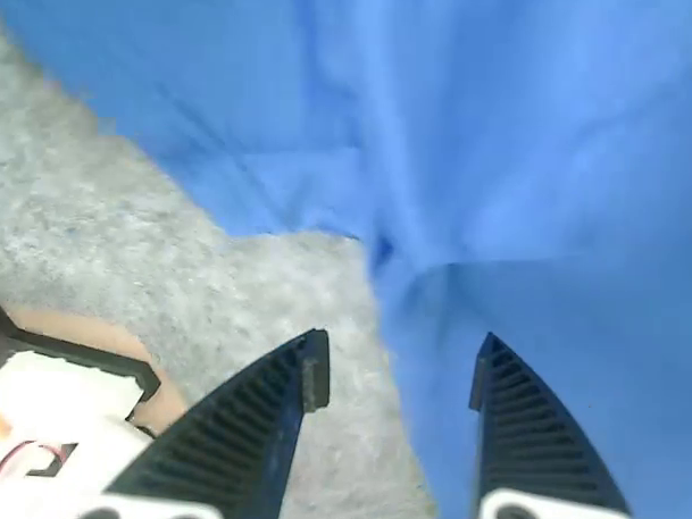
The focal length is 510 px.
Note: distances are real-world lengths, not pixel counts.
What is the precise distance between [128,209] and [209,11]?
0.074 meters

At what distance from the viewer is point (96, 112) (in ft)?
0.534

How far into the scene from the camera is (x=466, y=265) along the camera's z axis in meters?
0.180

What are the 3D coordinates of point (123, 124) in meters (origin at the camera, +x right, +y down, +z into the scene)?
(-0.070, -0.043, 0.164)

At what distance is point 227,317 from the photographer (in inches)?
7.99

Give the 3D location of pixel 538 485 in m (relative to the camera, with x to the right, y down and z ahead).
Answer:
(0.030, 0.035, 0.081)

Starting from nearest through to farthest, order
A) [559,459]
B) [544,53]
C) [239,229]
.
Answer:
[559,459]
[544,53]
[239,229]

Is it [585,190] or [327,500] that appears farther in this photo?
[327,500]

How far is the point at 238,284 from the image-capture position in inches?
7.63

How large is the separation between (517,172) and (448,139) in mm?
25

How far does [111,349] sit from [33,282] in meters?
0.041

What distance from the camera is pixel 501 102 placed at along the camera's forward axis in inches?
5.98

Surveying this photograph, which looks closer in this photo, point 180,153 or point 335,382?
point 180,153

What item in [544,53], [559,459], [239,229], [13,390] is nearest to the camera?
[559,459]

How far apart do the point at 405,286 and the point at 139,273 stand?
10.0 centimetres

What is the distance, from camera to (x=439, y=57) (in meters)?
0.147

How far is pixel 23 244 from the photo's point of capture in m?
0.192

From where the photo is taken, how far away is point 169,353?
0.216 metres

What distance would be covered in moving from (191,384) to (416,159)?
0.139 m

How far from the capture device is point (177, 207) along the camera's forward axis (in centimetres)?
17.8

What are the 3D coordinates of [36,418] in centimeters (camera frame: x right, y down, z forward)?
(-13.9, 7.2, 23.4)

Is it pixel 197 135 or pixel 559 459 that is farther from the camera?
pixel 197 135
